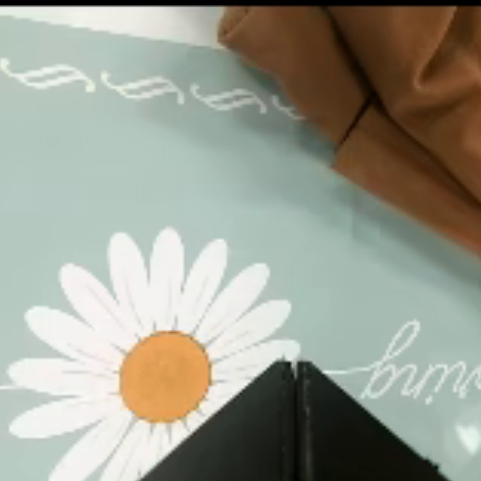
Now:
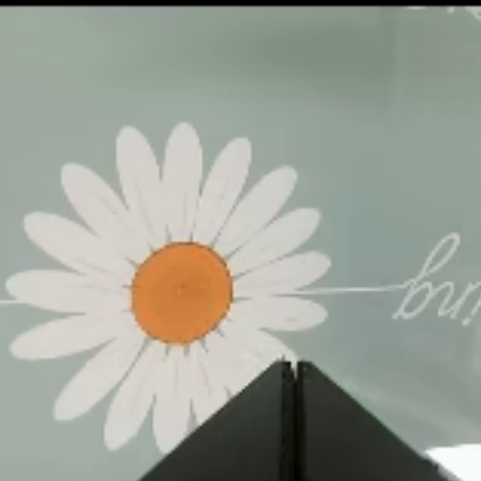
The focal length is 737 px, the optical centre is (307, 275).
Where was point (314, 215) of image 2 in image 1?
[285, 306]
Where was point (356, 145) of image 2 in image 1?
[322, 243]
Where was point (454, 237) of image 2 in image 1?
[415, 323]
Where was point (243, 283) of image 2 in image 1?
[221, 367]
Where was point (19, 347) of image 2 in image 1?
[17, 428]
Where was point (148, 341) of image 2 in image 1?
[135, 420]
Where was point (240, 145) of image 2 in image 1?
[218, 245]
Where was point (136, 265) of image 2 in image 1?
[124, 352]
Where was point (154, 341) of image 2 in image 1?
[140, 421]
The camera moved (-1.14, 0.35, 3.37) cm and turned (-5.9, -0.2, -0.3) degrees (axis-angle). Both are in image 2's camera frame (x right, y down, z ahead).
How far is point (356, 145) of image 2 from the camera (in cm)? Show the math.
Match in image 1: (322, 243)
Lens distortion: small
With the camera's turn undone = (322, 243) rotated by (5.9, 0.2, 0.3) degrees = (325, 166)
Shift in x = 325 - 356 = -31 px
Pixels from centre = 325 - 307 = 18 px
Depth = (focal length × move right - pixels from centre × move ahead) / shift = (737 × (-1.14) - 18 × 3.37) / (-31) = (-840.18 - 60.66) / (-31) = -900.84 / (-31) = 29.1 cm
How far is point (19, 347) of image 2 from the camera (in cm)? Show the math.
Match in image 1: (17, 428)
Lens distortion: small
With the camera's turn undone = (17, 428) rotated by (5.9, 0.2, 0.3) degrees = (24, 349)
Shift in x = 24 - 19 = 5 px, too small to triangulate
Estimated depth ≈ 24.5 cm
